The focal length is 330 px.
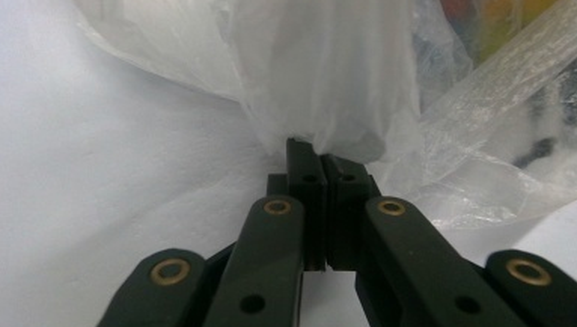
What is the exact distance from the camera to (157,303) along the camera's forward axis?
0.053m

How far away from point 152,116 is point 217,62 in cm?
3.2

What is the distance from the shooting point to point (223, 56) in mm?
125

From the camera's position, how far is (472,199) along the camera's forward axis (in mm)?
139

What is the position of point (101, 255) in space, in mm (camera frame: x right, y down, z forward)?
(-59, 29, 103)

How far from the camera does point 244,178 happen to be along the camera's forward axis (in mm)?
116

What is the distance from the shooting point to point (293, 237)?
68 mm

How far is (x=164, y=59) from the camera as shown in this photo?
0.401 feet

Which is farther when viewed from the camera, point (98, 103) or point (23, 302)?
point (98, 103)

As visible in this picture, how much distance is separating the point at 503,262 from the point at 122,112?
125 mm

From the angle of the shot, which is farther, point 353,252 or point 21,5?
point 21,5

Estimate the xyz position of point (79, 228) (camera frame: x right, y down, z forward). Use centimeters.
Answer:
(-6.6, 2.1, 10.4)

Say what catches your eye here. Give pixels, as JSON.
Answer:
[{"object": "film", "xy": [329, 82]}]

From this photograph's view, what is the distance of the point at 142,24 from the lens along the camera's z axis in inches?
4.82

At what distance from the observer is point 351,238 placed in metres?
0.087

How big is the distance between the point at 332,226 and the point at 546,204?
0.384 ft

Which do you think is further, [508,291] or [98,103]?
[98,103]

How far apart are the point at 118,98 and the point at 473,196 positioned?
0.150 meters
